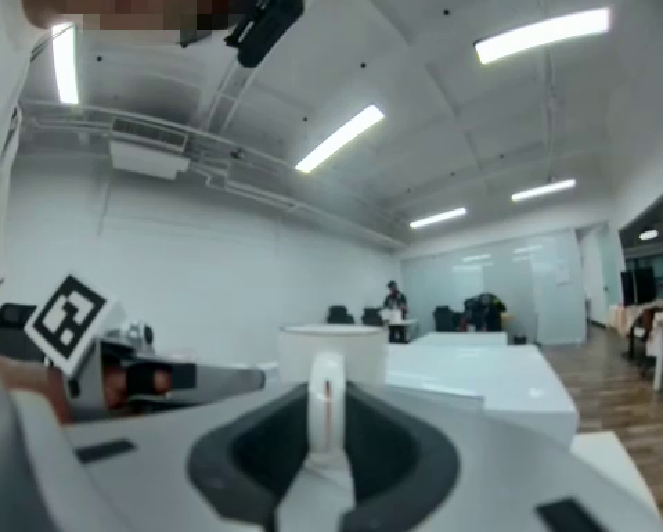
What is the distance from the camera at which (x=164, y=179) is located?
8.850ft

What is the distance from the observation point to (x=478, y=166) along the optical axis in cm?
382.0

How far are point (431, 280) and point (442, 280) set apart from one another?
1.076 feet

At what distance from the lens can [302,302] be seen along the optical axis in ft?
12.986

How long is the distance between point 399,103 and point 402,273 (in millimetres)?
4650

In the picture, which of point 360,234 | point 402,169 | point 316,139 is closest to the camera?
point 316,139

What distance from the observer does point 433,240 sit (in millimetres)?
5653

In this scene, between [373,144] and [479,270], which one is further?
[479,270]

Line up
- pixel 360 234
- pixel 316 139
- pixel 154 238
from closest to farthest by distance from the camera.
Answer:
pixel 154 238
pixel 316 139
pixel 360 234

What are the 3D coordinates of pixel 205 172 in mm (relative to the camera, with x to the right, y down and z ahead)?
(-1760, -1350, 2567)

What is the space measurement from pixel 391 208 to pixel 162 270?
17.423 feet

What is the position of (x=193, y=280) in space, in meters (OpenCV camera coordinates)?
(-2.092, 0.193, 2.792)

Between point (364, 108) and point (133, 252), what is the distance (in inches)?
134.22

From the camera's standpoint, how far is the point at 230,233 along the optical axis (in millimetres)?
3313

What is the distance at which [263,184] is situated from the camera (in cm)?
363.3

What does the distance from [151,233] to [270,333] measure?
2494 millimetres

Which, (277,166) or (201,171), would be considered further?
(277,166)

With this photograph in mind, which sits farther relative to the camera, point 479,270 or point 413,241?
point 413,241

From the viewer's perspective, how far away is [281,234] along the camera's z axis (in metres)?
3.964

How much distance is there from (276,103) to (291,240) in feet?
7.816

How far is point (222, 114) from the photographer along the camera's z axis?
254.5cm

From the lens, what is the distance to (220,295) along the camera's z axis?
118.95 inches

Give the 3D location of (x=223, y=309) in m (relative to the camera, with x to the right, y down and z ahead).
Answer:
(-1.706, 0.673, 3.009)
